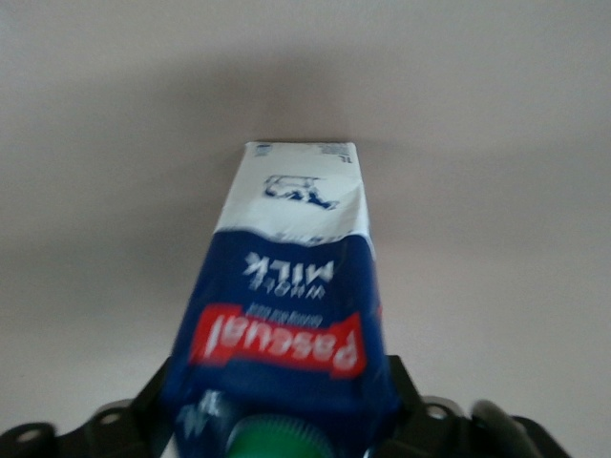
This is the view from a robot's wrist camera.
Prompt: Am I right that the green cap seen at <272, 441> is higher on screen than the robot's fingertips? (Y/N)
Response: N

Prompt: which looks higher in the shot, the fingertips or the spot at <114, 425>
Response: the fingertips

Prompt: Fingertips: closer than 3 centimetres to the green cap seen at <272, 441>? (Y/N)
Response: N

